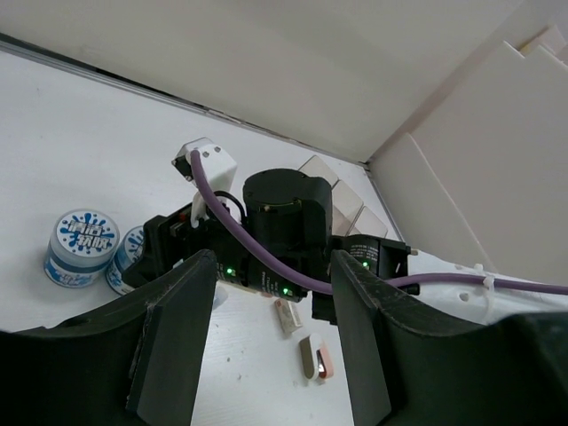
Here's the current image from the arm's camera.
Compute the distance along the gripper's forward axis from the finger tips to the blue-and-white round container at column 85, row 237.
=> about 13.2 centimeters
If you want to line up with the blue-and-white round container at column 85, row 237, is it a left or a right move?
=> left
